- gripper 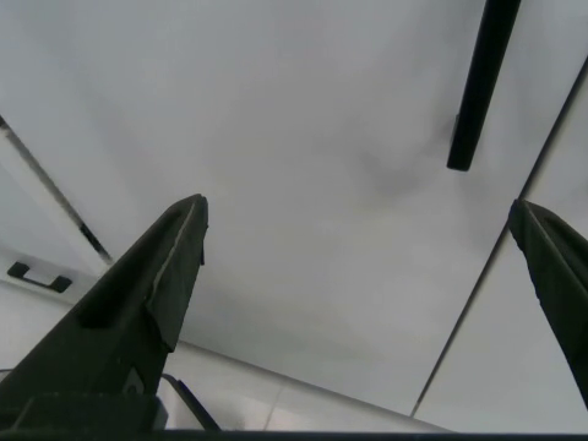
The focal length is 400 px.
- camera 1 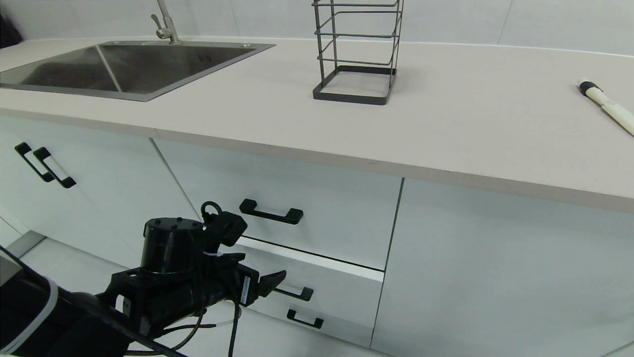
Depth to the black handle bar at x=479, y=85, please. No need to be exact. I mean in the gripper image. Around 162 mm
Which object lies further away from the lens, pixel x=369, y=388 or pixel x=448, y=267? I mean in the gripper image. Pixel x=369, y=388
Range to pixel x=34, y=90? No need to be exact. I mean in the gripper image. Around 313 mm
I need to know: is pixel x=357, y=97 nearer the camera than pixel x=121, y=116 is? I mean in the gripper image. Yes
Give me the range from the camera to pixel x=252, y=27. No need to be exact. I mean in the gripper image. Around 202 mm
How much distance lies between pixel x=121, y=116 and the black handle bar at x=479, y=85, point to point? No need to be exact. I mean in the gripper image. Around 245 mm
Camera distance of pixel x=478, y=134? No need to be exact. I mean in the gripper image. Around 182 mm
